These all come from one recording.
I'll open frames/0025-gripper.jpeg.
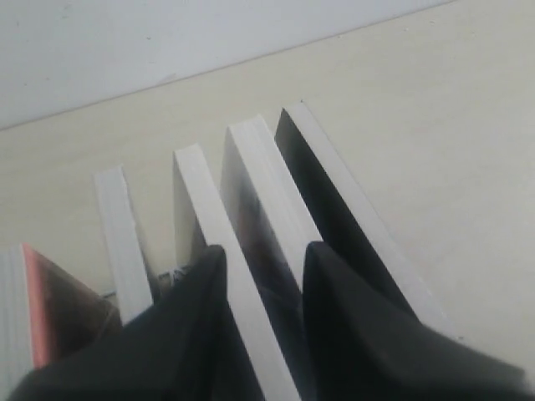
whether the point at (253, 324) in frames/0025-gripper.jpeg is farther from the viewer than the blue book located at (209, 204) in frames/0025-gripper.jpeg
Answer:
No
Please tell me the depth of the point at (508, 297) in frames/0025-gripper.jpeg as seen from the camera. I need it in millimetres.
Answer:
About 366 millimeters
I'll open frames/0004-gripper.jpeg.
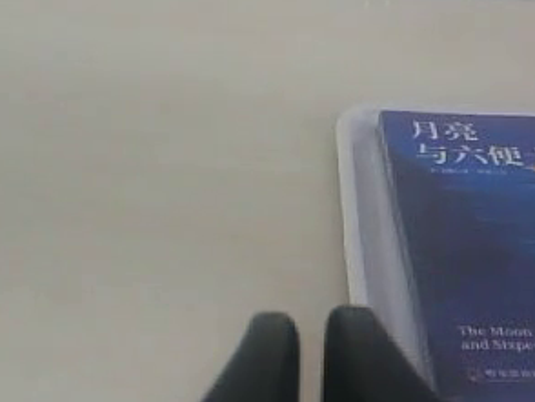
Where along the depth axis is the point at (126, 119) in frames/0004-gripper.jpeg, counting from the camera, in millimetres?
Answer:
About 499 millimeters
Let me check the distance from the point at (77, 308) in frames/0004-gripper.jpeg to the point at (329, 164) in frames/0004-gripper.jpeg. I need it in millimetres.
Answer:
About 160 millimeters
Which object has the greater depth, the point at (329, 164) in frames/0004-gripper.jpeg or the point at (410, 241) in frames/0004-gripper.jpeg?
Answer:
The point at (329, 164) in frames/0004-gripper.jpeg
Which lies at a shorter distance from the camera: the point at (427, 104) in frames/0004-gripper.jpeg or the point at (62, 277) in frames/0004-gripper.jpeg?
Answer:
The point at (62, 277) in frames/0004-gripper.jpeg
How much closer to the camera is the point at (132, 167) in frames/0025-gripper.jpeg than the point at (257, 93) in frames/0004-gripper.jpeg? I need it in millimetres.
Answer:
127 millimeters
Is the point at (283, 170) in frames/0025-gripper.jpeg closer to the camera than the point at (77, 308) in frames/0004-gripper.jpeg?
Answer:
Yes
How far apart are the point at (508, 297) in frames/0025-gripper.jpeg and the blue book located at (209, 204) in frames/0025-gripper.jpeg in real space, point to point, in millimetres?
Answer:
About 321 millimeters
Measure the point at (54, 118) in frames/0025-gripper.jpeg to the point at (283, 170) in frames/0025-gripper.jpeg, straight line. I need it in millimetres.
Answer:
About 334 millimeters
